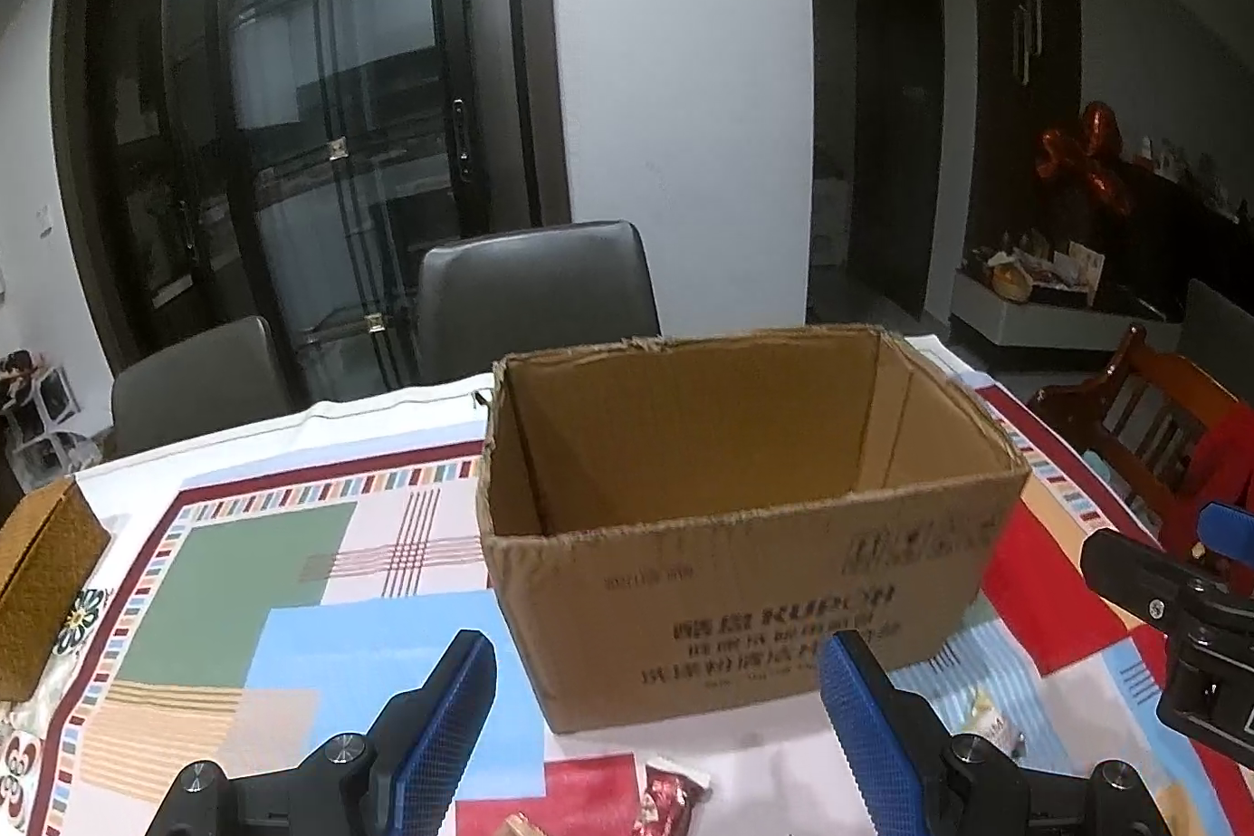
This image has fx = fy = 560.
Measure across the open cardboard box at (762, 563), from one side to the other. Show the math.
Actual span ≈ 20.1 cm
Opposite edges: (732, 335), (780, 697)
Span in pixels = √((780 - 732)² + (697 - 335)²) = 365 px
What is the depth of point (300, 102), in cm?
92.5
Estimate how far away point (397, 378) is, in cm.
148.4
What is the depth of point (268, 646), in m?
0.322
